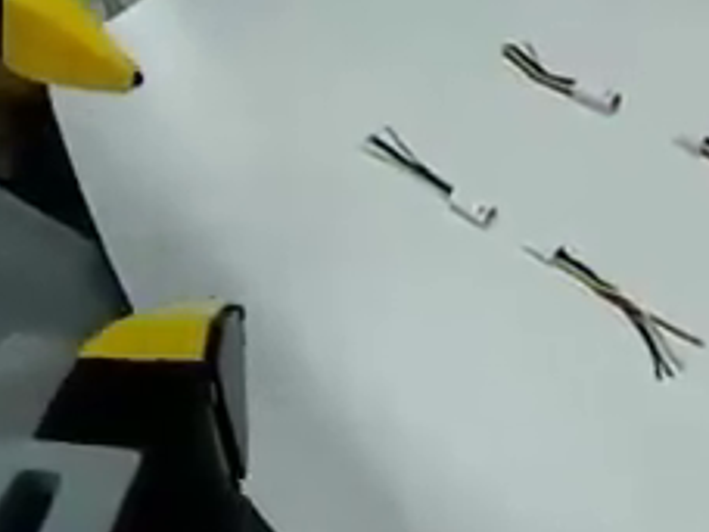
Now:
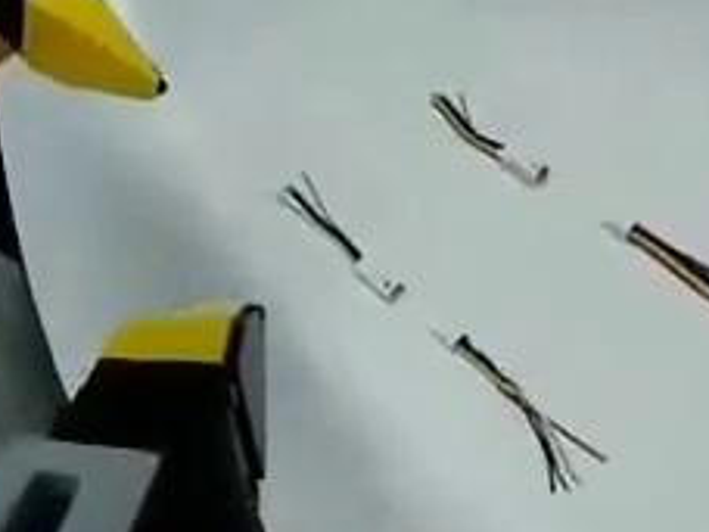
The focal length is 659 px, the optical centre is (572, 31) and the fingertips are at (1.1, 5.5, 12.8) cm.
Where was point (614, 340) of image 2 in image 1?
[698, 239]
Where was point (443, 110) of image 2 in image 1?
[513, 57]
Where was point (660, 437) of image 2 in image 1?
out of view
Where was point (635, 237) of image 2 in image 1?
[707, 149]
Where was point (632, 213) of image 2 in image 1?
[702, 131]
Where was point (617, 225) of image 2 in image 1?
[689, 140]
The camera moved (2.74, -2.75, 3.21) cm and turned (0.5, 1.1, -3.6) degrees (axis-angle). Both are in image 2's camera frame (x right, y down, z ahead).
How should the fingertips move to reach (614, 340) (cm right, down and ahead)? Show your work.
In image 1: (698, 239)
Lens distortion: too large to triangulate
Depth ≈ 24.6 cm
Right of the camera ≈ 1.7 cm
Down from the camera ≈ 12.6 cm
Offset = (right, down, depth) - fingertips = (1.7, 12.6, 24.6) - (1.1, 5.5, 12.8) = (0.6, 7.1, 11.8) cm
Between the fingers? no
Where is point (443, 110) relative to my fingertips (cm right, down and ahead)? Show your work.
In image 1: (513, 57)
Lens distortion: small
Without the rotation = (513, 57) rotated by (-0.5, -1.1, 3.6) degrees = (499, 59)
Disparity in x = 499 - 443 = 56 px
Pixels from centre = 499 - 572 = -73 px
Depth = (focal length × move right - pixels from centre × move ahead) / disparity = (659 × 2.74 - (-73) × 3.21) / 56 = (1805.66 - (-234.33)) / 56 = 2039.99 / 56 = 36.4 cm
Right of the camera ≈ -7.3 cm
Down from the camera ≈ 4.5 cm
Offset = (right, down, depth) - fingertips = (-7.3, 4.5, 36.4) - (1.1, 5.5, 12.8) = (-8.4, -1.0, 23.6) cm
Between the fingers? no
